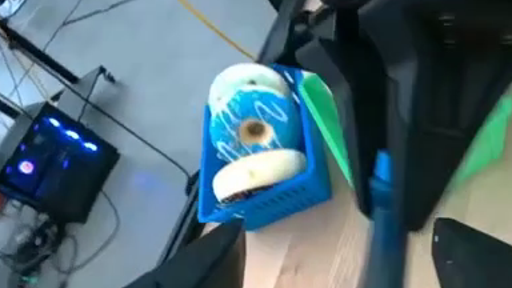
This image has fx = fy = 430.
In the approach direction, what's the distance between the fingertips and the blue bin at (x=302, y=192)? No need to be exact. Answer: 22 centimeters
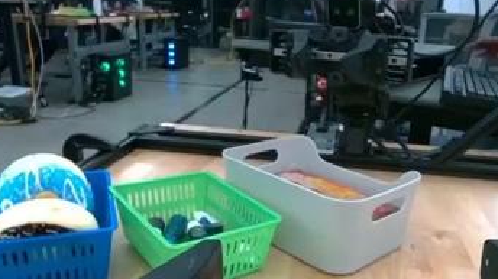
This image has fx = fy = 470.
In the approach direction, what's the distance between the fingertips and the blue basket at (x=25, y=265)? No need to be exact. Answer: 23 centimeters
